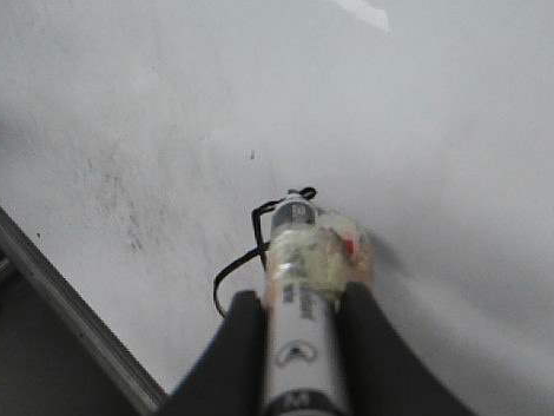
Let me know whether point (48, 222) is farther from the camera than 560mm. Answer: no
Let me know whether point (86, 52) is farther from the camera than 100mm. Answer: yes
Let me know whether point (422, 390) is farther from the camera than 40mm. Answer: yes
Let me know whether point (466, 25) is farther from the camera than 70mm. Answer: yes
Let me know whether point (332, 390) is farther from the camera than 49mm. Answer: yes
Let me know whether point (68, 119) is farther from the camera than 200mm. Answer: yes
